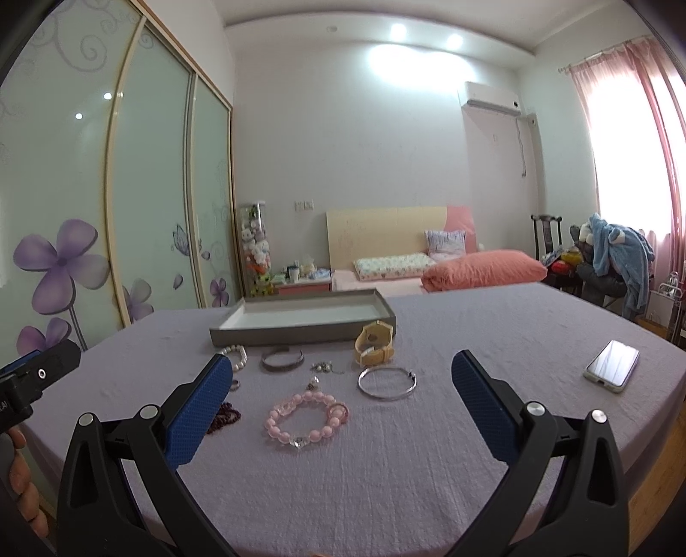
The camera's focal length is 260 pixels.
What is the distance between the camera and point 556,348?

0.30 m

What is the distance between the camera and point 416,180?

2.43 m

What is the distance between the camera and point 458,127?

2.33 m

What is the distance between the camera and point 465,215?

2.45 m

